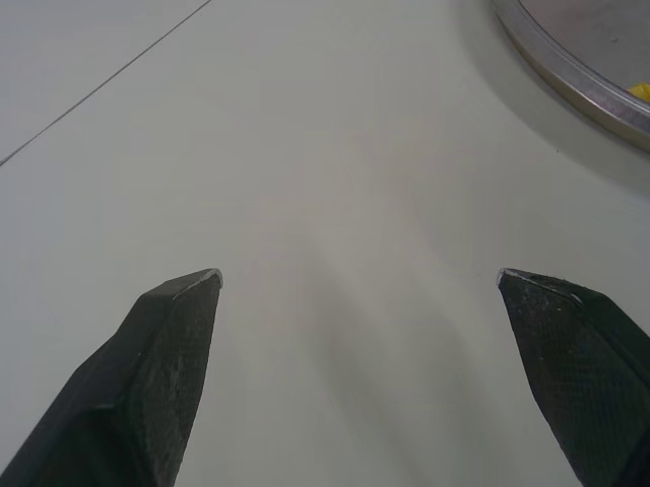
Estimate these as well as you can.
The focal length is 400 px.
- what is distance of the point at (336, 225) to the camera
Roughly is fine. Reply in plain English.
- Close to 169 millimeters.
- How much distance separates the camera from the point at (203, 290)? Roughly is fine. Reply in plain English.
- The camera is 89 millimeters from the point at (203, 290).
- Give me the depth of the point at (591, 400). Roughly is fine. Reply in plain English.
- The point at (591, 400) sits about 67 millimeters away.
- From where the camera is, is the point at (610, 443) the more distant one compared to the point at (420, 211)? Write 1 for yes and 0 for no.
- 0
- Tell me the distance between the camera and the point at (400, 444). Roughly is fine. Reply in plain English.
- The camera is 132 millimeters from the point at (400, 444).
- Camera-to-point at (159, 342) range? Roughly is fine. Reply in plain English.
- About 65 millimeters.
